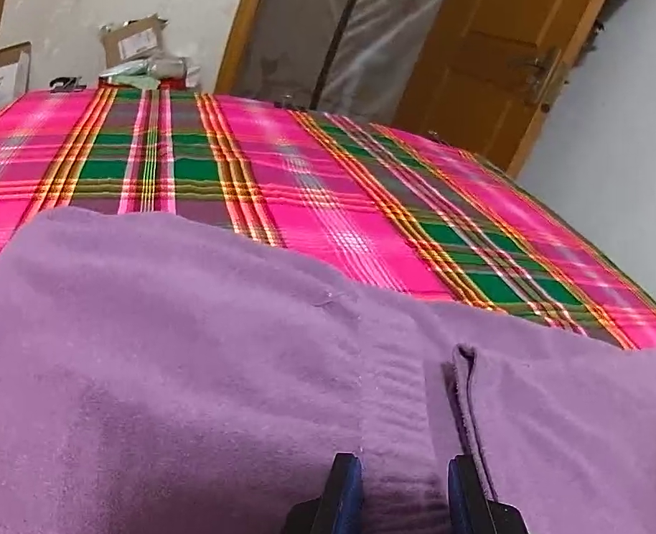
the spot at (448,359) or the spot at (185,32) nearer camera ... The spot at (448,359).
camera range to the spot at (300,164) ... 406 mm.
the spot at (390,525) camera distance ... 106 mm.
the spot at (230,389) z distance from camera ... 132 mm.
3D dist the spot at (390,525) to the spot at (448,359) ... 93 mm.
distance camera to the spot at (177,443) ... 109 mm.
